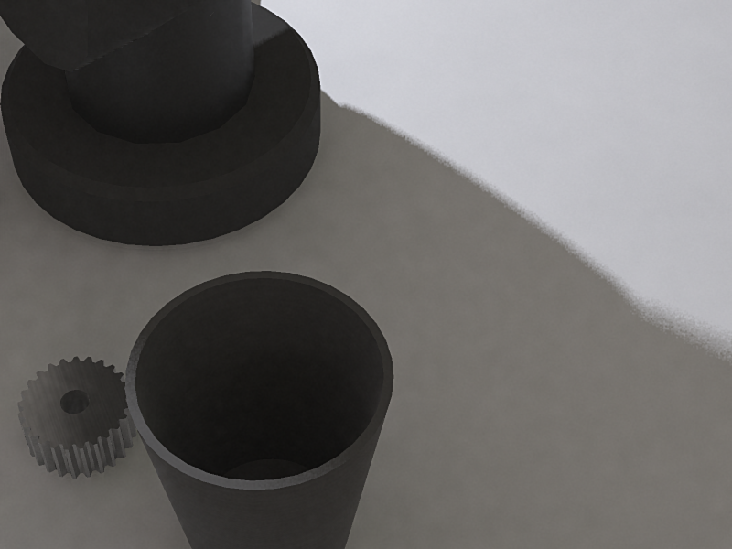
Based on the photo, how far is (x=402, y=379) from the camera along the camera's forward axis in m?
0.511

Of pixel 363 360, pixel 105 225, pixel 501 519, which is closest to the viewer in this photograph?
pixel 363 360

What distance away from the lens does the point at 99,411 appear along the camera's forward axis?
47.4cm

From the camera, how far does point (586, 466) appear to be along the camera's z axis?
48.8 cm

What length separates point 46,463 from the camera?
0.475 metres

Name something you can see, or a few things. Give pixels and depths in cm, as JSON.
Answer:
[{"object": "gear", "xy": [77, 417], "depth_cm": 47.2}]

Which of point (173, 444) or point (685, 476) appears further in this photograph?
point (685, 476)

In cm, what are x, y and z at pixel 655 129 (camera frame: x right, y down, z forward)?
(13.3, -6.7, 60.5)

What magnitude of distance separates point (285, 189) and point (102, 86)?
8.8 centimetres

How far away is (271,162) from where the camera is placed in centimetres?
54.0

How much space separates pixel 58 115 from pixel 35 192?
0.111ft

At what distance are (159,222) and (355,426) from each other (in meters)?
0.145

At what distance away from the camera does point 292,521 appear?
0.395 metres

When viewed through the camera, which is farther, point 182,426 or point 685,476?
point 685,476

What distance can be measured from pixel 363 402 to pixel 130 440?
10.6 centimetres

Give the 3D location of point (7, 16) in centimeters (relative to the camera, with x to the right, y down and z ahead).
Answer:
(-13.8, -9.9, 50.5)

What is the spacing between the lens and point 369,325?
16.12 inches

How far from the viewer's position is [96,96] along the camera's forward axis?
1.733 feet
